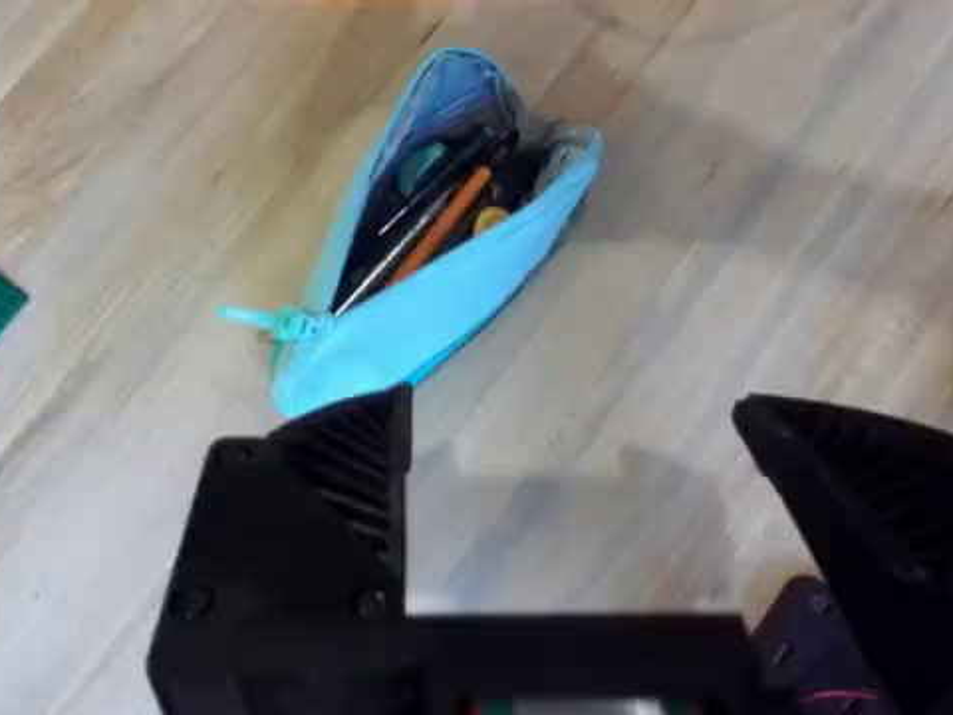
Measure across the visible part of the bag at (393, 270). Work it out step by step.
Real size ≈ 23.2 cm
Endpoints: (280, 410), (525, 110)
Apparent size = sqrt((525 - 280)^2 + (410 - 110)^2) = 387 px
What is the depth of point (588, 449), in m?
0.431
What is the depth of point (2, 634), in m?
0.443
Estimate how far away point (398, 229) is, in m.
0.435
